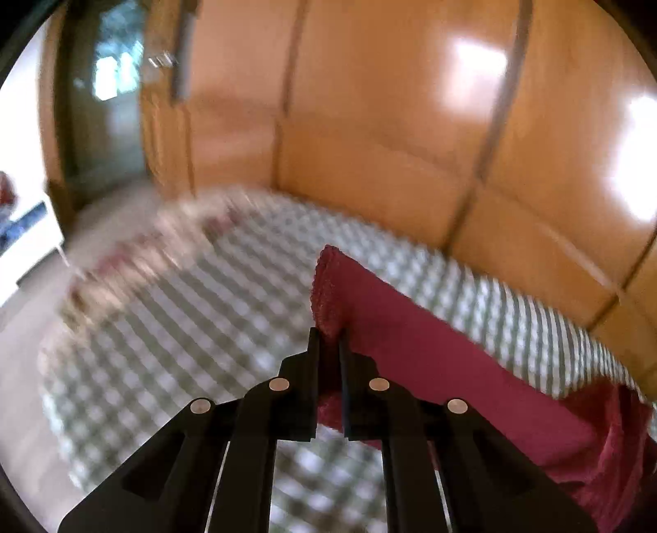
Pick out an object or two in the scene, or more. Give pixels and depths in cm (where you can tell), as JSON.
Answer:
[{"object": "green-and-white checked sheet", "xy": [173, 340], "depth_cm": 23.0}, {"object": "blurred flowered cover", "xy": [134, 254], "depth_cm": 30.1}, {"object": "dark glass door", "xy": [106, 103]}]

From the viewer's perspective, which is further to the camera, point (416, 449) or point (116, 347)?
point (116, 347)

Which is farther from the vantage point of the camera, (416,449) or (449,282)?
(449,282)

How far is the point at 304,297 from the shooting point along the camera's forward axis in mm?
300

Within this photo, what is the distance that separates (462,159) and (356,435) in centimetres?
43.3

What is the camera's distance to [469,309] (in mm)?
321

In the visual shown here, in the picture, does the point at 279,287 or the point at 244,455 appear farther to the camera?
the point at 279,287

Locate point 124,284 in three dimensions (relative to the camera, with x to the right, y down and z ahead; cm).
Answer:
(-27.6, 1.4, 26.1)

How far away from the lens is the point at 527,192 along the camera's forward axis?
1.019 feet

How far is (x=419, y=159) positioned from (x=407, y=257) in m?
0.182

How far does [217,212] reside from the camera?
1.288ft

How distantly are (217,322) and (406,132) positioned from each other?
415mm

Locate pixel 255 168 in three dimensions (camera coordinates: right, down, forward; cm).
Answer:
(-19.2, -27.8, 60.6)

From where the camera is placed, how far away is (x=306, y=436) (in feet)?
0.200

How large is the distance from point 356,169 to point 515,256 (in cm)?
35.4

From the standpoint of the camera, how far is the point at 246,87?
47.6 cm

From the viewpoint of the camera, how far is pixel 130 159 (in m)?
1.522

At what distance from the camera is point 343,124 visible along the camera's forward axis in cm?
42.8
